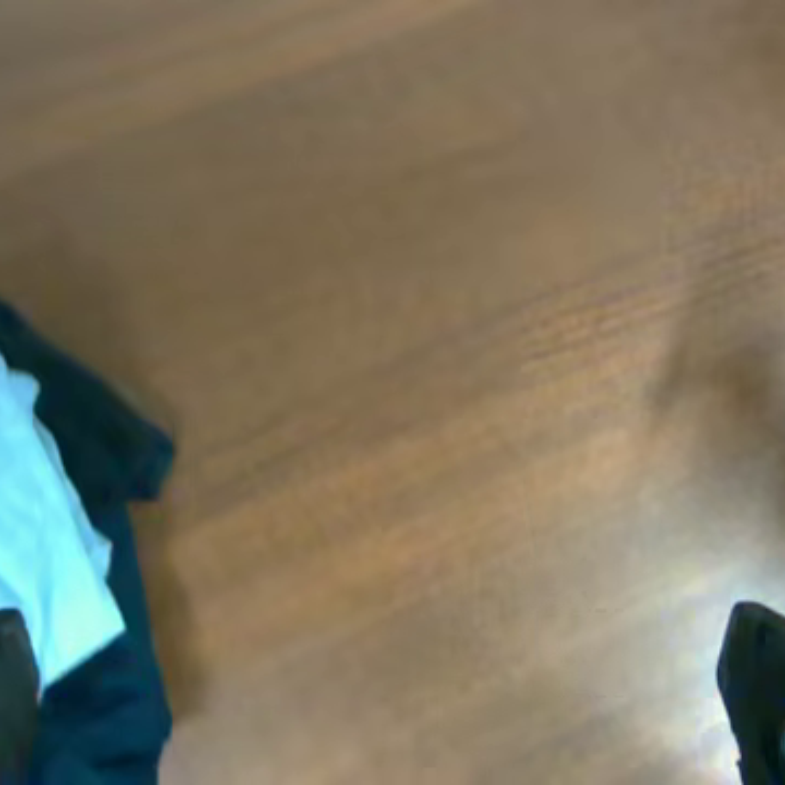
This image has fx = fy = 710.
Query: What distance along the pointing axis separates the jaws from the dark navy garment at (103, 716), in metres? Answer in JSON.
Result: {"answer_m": 0.187}
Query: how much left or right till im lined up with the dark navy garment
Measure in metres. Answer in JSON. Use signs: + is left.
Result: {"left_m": 0.148}
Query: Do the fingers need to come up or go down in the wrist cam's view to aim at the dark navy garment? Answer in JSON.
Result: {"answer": "down"}
